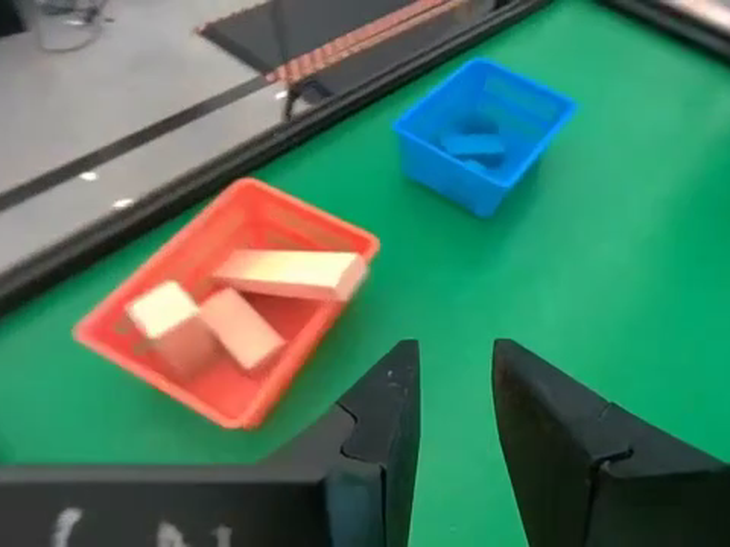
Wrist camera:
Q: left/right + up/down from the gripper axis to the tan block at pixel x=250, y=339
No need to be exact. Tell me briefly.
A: Move 12 cm left and 9 cm down.
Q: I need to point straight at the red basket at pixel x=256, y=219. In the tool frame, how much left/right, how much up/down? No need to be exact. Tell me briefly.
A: Go 13 cm left and 3 cm down.
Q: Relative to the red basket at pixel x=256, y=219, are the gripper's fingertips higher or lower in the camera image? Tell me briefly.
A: In the camera image, the gripper's fingertips appear lower than the red basket at pixel x=256, y=219.
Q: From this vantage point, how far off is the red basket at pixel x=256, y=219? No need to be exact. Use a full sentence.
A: From where the picture was taken, the red basket is about 37 cm away.
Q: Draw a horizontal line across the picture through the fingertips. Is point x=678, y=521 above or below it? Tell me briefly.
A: Point x=678, y=521 appears below the fingertips in the picture.
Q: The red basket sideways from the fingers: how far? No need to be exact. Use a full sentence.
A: Seen from the wrist camera, the red basket is offset from the fingertips by 13 cm left.
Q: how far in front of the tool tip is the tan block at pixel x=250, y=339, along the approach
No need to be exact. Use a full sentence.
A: Projected onto the approach axis, the distance from the fingertips to the tan block at pixel x=250, y=339 comes to 19 cm.
